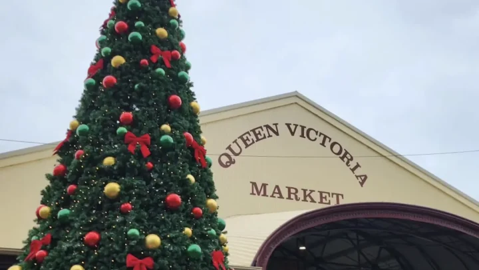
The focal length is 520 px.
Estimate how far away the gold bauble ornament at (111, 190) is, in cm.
445.3
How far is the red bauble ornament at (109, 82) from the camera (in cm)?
500.8
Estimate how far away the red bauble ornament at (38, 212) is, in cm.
477.0
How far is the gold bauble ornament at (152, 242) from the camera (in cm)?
430.5
